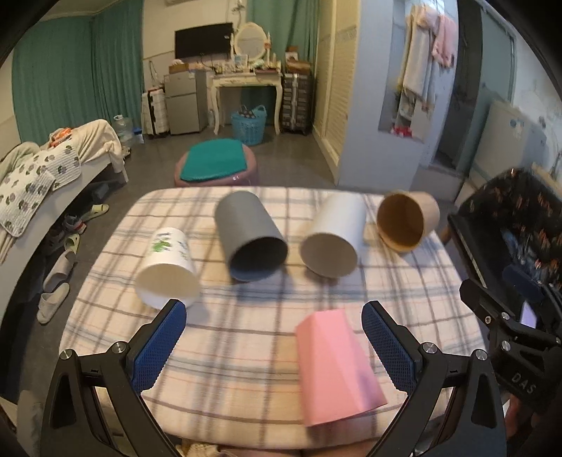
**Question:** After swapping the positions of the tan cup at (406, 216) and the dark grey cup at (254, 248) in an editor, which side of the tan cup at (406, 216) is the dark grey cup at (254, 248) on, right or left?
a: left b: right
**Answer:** b

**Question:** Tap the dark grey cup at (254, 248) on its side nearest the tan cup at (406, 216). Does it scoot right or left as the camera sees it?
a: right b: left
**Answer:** b

